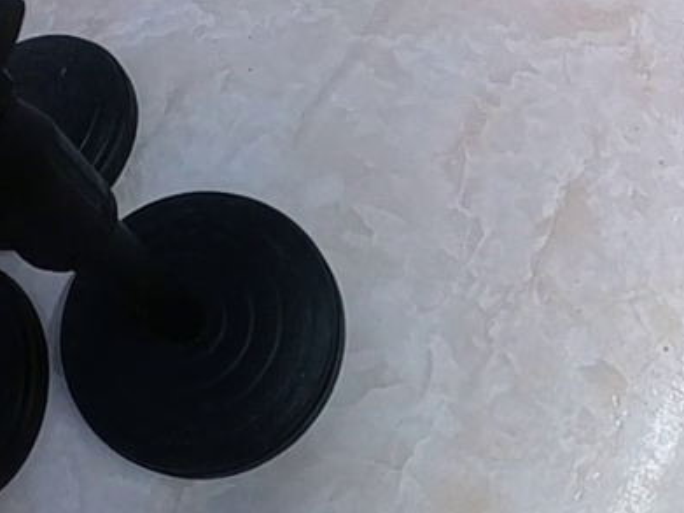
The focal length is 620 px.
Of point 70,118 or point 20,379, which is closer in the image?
point 20,379

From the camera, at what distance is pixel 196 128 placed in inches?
10.35

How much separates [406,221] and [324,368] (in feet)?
0.221

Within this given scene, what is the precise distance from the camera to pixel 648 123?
25.3cm

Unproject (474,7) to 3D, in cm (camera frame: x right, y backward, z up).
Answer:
(6.6, -27.9, 11.9)

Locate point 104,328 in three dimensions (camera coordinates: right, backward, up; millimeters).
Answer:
(-89, -219, -27)

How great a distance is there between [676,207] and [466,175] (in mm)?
94

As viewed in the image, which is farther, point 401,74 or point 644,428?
point 401,74

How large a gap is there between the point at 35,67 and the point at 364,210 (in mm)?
169

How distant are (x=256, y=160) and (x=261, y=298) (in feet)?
0.218

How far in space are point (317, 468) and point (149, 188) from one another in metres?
0.135

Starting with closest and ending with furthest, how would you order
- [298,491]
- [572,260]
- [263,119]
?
1. [298,491]
2. [572,260]
3. [263,119]

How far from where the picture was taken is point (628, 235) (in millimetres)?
236

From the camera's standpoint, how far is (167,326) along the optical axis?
20.0cm

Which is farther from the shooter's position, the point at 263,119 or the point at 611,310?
the point at 263,119

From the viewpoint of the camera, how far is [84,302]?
224 millimetres

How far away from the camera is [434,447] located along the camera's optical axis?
212mm

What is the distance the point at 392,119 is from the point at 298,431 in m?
0.133

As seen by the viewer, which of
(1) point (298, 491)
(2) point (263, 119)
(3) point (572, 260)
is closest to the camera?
(1) point (298, 491)

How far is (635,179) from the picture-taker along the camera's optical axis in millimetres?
244

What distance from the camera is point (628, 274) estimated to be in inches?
9.07

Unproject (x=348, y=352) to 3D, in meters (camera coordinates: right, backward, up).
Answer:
(0.003, -0.226, -0.035)

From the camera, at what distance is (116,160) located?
254 millimetres
